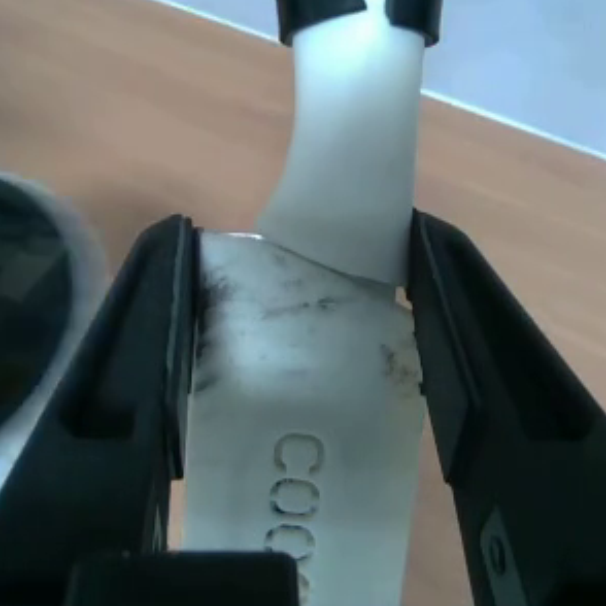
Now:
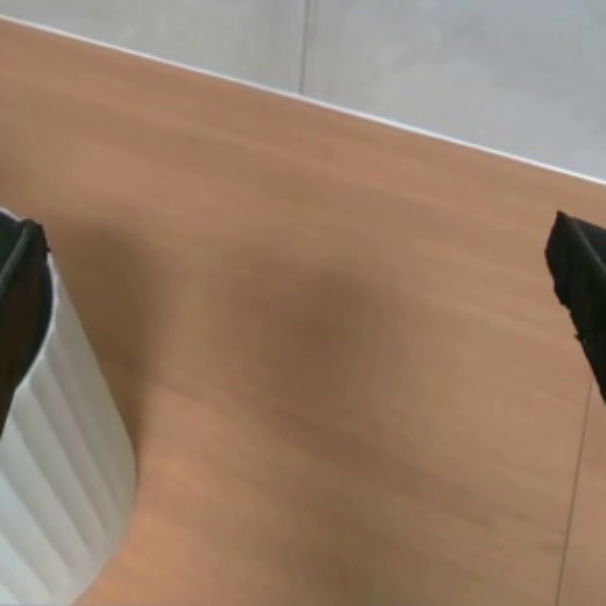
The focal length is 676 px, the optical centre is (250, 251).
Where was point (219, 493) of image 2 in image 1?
hidden
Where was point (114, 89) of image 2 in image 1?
[172, 52]
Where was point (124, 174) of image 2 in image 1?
[176, 144]
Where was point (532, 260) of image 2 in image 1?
out of view
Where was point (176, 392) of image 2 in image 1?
hidden
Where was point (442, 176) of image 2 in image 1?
[520, 171]
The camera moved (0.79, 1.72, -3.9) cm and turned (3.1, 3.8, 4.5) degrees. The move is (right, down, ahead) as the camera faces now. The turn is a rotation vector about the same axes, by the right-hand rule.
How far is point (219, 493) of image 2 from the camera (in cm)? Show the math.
Match in image 1: hidden, so can't triangulate
Estimated depth ~ 44.3 cm
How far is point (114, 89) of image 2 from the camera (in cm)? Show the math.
Match in image 1: (172, 52)
Lens distortion: small
Corrected for the turn = (172, 52) rotated by (-3.1, -3.8, -4.5) degrees = (114, 98)
Parallax in y = 98 - 89 = 9 px, too small to triangulate
Estimated depth ~ 71.8 cm
